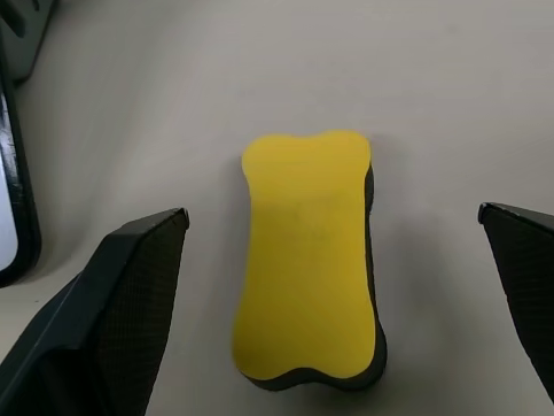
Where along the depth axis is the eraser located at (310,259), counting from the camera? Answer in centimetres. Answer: 10.7
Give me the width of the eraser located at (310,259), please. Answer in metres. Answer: 0.029
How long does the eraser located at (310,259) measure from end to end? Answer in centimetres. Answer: 6.3
